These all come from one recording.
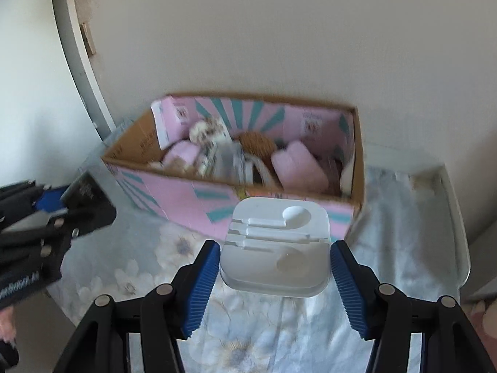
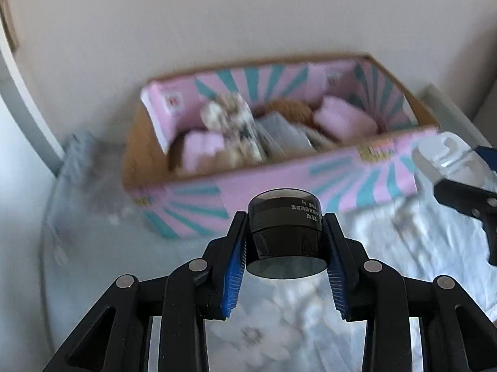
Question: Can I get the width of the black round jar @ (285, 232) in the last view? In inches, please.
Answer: 1.3

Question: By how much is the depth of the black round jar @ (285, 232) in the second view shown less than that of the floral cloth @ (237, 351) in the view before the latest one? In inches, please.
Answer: 3.1

